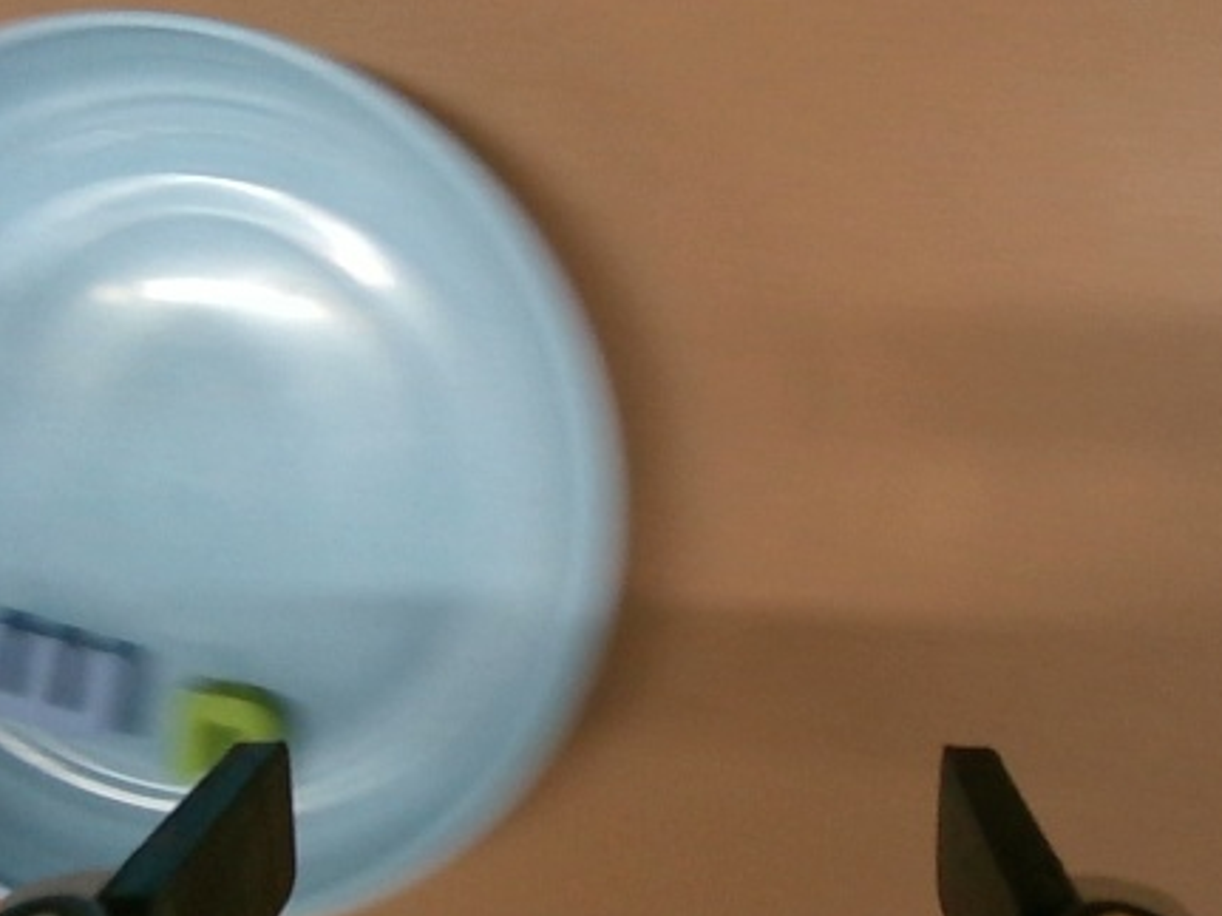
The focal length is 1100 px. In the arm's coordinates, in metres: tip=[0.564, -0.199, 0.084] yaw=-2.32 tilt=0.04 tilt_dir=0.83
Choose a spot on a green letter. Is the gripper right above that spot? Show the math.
Green letter: pixel (222, 716)
Where the gripper would land: (656, 622)
Offset right in the picture ≈ -0.100 m
Offset up in the picture ≈ -0.020 m
Picture right, in the arm's axes = (cos(yaw), sin(yaw)) = (cos(-2.32), sin(-2.32)) = (-0.681, -0.732)
Picture up, in the arm's axes = (-sin(yaw), cos(yaw)) = (0.732, -0.681)
Move = offset right × picture right + offset up × picture up = -0.100 × (-0.681, -0.732) + (-0.020) × (0.732, -0.681) = (0.053, 0.087) m
Goal = tip + move = (0.564, -0.199) + (0.053, 0.087) = (0.617, -0.112) m
Distance to move = √(0.053² + 0.087²) = 0.102 m
Lined up (within 0.02 m)? 0.102 ≥ 0.02, so no
